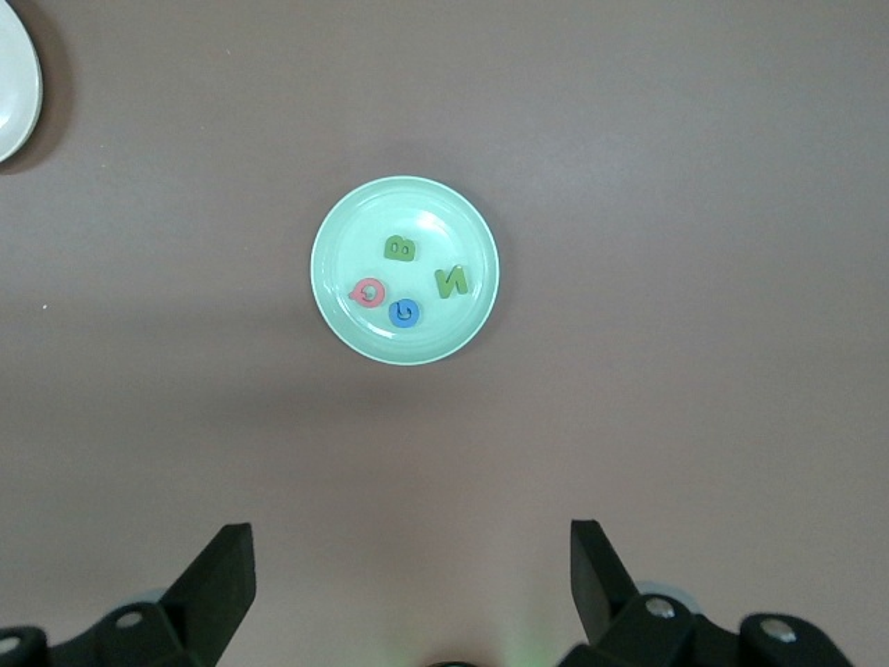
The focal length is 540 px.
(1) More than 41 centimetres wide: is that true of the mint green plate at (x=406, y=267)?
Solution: no
